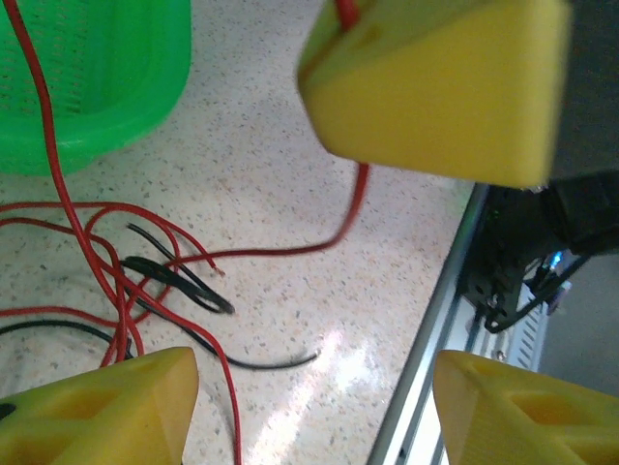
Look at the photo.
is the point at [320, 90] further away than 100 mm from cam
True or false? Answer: False
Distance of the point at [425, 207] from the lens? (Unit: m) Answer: 0.375 m
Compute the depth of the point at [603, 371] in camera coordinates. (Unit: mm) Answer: 426 mm
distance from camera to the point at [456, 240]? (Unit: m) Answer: 0.381 m
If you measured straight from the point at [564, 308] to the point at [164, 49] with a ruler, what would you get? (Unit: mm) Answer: 478 mm
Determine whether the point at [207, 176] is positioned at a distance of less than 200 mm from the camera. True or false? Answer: False
